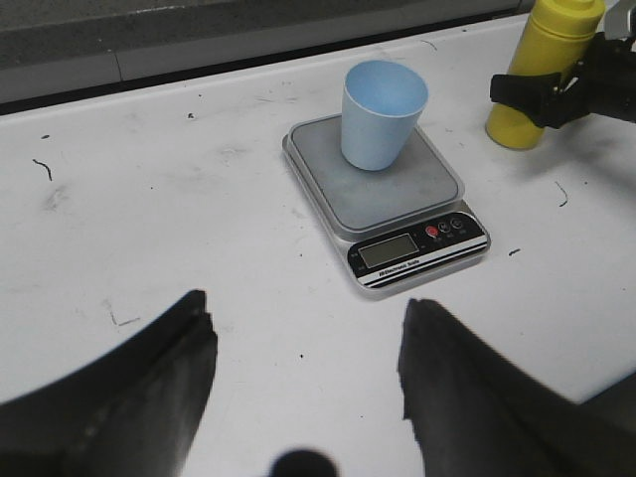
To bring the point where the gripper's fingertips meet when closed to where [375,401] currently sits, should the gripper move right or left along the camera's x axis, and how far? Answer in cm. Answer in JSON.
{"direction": "right", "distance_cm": 4.5}

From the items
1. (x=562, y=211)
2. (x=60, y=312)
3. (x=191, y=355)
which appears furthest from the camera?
(x=562, y=211)

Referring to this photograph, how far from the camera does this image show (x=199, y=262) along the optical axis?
1.444 feet

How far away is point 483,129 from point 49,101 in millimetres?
492

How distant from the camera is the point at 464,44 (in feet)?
2.268

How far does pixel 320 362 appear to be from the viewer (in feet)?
1.311

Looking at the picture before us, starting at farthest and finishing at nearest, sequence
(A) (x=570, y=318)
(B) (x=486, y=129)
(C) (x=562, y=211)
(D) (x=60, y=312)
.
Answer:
(B) (x=486, y=129), (C) (x=562, y=211), (A) (x=570, y=318), (D) (x=60, y=312)

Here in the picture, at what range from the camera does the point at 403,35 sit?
2.274ft

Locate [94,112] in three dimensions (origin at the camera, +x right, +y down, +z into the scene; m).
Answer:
(-0.240, -0.113, 0.531)

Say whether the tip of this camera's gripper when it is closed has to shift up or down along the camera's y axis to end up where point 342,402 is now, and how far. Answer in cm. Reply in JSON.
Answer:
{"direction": "down", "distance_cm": 11.1}

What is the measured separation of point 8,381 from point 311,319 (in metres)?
0.232

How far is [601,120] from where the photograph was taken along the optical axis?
0.626 m

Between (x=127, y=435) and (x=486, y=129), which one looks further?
(x=486, y=129)

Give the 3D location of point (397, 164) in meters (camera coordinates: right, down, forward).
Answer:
(0.078, -0.054, 0.489)

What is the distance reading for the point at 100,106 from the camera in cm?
53.7

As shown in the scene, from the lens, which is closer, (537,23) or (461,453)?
(461,453)

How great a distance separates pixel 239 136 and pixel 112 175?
0.136 meters

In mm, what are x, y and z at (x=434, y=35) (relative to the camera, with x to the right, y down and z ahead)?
(164, -258, 696)

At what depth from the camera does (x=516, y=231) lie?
0.505 metres

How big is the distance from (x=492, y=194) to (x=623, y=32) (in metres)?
0.187

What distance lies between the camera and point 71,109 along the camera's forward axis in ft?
1.736

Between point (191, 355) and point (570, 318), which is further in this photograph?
point (570, 318)

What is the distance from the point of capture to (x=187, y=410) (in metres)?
0.093

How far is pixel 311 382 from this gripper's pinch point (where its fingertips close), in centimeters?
29.0

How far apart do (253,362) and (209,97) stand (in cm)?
31.5

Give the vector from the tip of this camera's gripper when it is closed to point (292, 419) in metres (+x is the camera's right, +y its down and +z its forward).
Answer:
(-0.019, 0.119, 0.255)

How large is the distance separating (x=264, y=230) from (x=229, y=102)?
0.594ft
